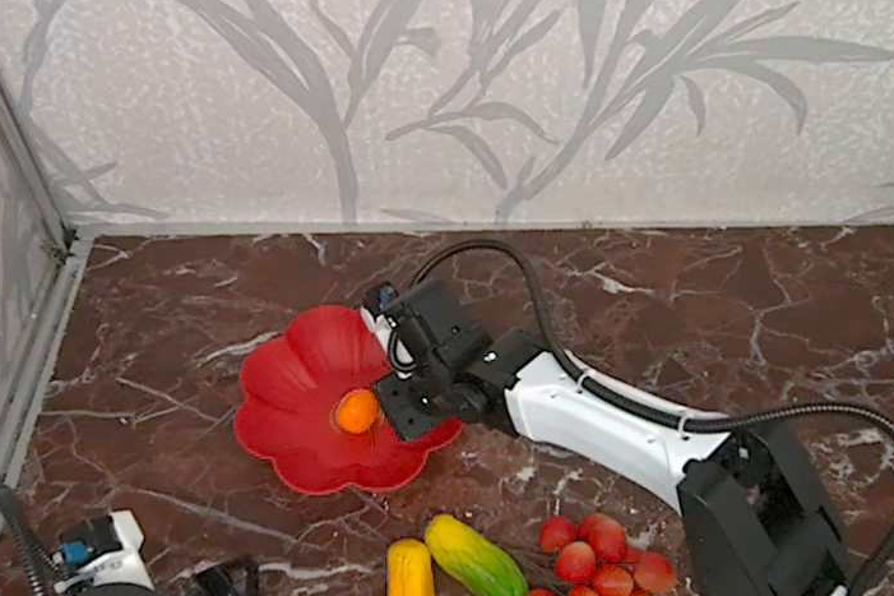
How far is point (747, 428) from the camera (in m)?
0.62
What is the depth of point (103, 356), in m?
1.11
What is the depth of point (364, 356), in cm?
109.0
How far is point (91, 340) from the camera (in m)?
1.13
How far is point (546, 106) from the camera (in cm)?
113.9
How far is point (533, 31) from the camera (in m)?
1.06
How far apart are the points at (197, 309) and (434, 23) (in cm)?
44.7
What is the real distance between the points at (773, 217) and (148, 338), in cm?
83.4
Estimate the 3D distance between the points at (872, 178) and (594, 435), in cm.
75.2
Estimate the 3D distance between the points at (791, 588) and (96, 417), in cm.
76.9
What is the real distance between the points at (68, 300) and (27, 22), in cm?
33.9
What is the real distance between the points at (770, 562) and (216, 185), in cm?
87.3
